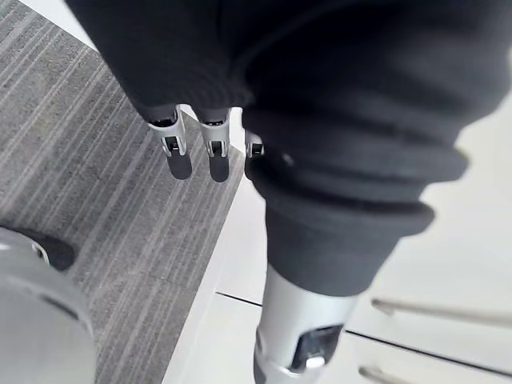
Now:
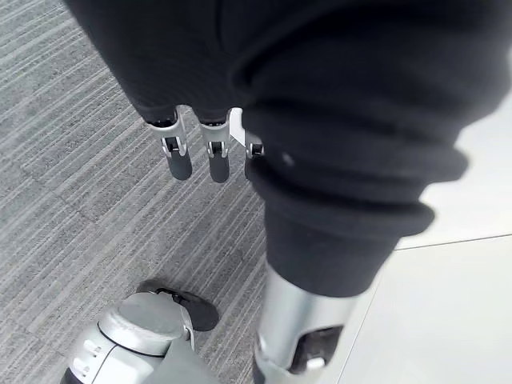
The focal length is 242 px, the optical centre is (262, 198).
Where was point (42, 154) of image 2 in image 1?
out of view
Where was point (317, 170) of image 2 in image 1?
on the gripper
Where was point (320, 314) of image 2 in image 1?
moved
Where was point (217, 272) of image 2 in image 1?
[64, 195]
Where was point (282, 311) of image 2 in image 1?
moved
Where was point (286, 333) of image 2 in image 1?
moved
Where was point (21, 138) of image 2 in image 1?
out of view
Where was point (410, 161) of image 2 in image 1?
on the gripper
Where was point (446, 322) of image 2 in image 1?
hidden
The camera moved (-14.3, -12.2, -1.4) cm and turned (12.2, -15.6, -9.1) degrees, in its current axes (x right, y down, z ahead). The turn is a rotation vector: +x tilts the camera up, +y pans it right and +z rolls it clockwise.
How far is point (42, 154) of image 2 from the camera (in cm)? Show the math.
Same point in image 1: out of view, so can't triangulate
Depth by eye ≈ 51.4 cm
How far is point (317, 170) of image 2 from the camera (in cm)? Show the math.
Same point in image 1: it moves with the camera, so can't triangulate
Depth by eye ≈ 6.1 cm
